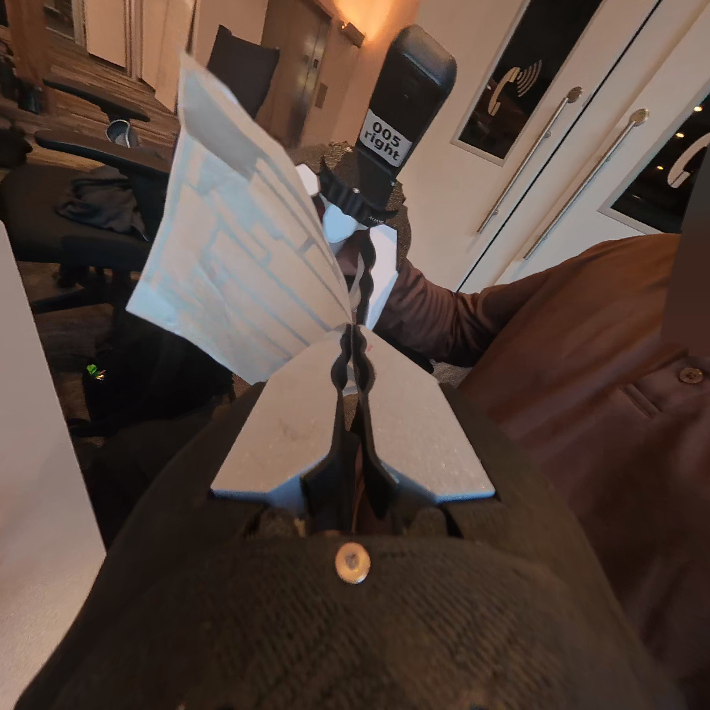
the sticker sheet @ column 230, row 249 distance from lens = 0.127 m.
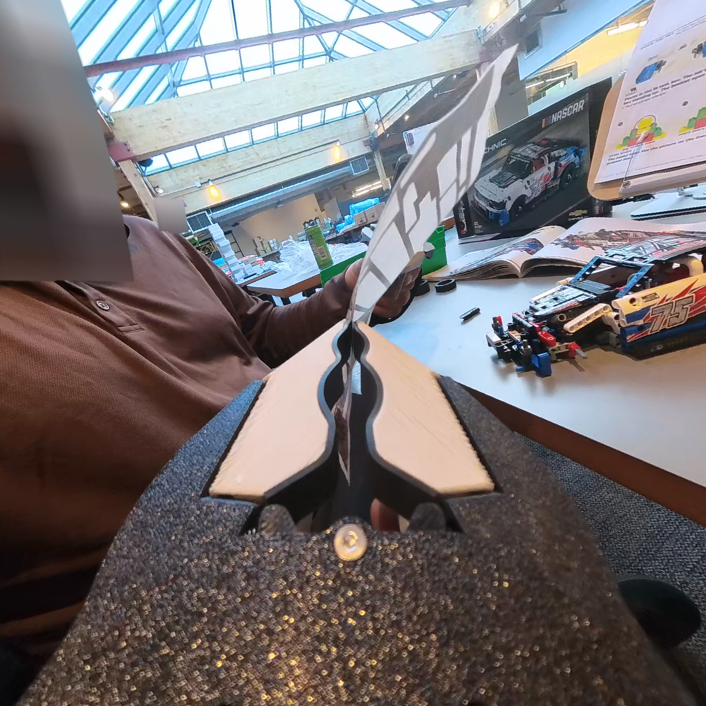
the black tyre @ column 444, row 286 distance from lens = 0.609 m.
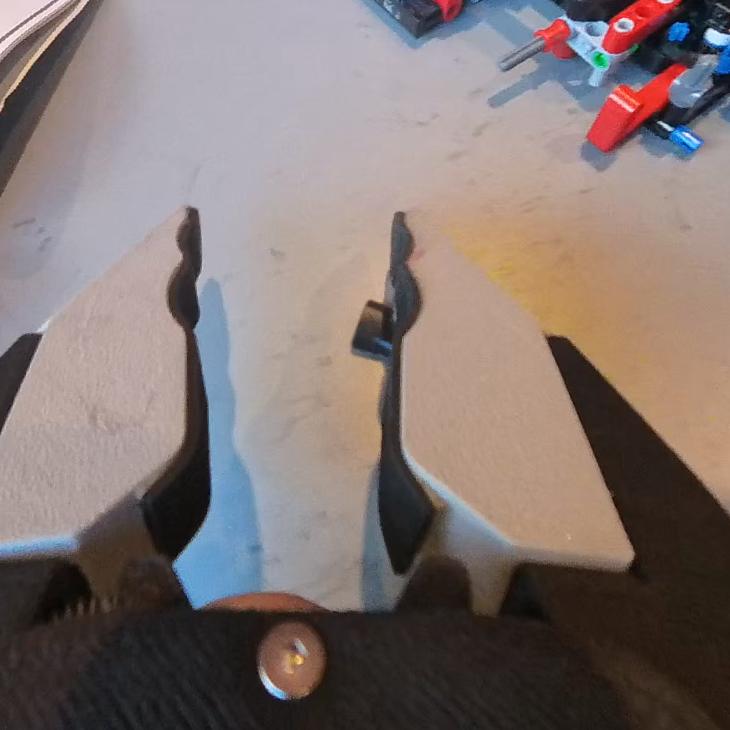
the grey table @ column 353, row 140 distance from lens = 0.183 m.
